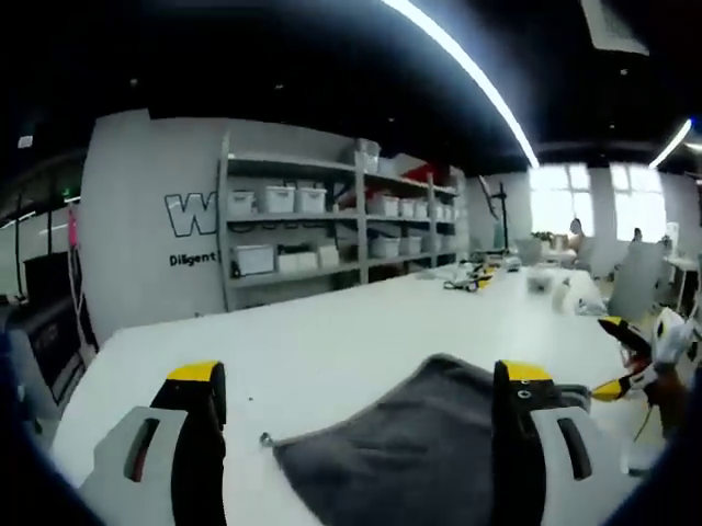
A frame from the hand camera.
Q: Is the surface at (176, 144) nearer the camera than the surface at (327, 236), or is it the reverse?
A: surface at (176, 144)
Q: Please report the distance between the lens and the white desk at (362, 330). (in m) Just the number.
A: 0.66
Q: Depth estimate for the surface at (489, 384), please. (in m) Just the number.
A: 0.29
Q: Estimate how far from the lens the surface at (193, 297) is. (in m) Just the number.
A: 2.03
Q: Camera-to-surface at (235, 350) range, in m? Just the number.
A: 0.53
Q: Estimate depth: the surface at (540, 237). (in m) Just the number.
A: 2.61
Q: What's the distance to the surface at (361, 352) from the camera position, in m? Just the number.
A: 0.53
